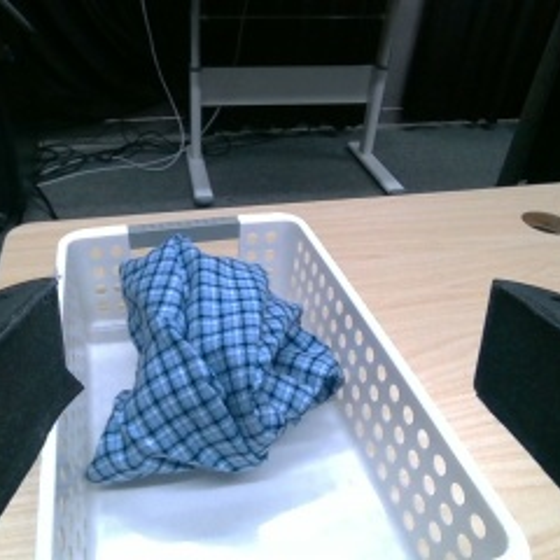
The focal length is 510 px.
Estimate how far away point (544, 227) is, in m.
0.525
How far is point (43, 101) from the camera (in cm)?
214.4
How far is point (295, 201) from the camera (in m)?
1.906
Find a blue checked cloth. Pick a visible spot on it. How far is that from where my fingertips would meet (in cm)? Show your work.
Where the fingertips would meet: at (272, 309), depth ≈ 11.2 cm
Blue checked cloth: at (239, 372), depth ≈ 23.5 cm
Ahead = object depth − fingertip depth = 23.5 − 11.2 = 12.3 cm
Right of the fingertips ≈ -0.4 cm
Down from the fingertips ≈ 3.7 cm
Straight-line distance = √(ahead² + right² + down²) = √(12.3² + (-0.4)² + 3.7²) = 12.9 cm
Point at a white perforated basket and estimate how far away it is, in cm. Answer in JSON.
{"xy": [369, 488], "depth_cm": 27.4}
